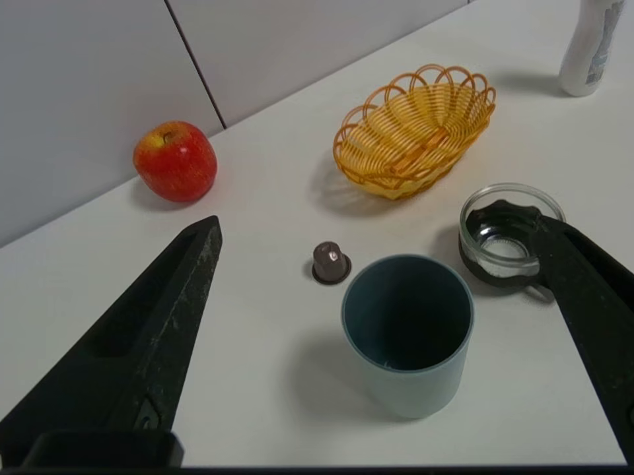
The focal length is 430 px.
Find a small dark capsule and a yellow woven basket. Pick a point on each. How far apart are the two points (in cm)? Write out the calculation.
Small dark capsule: pixel (331, 261), depth: about 35.6 cm
Yellow woven basket: pixel (413, 129), depth: about 44.9 cm
Difference across the image: about 15.9 cm
Depth difference = 44.9 - 35.6 = 9.3 cm
Distance = sqrt(difference across the image^2 + depth difference^2) = sqrt(15.9^2 + 9.3^2) = 18.4 cm
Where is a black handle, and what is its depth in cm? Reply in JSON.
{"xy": [508, 234], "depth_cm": 35.9}
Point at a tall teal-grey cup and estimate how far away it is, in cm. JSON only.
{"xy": [406, 334], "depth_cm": 31.3}
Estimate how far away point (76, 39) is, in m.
0.394
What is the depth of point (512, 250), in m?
0.351
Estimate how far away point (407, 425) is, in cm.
29.0
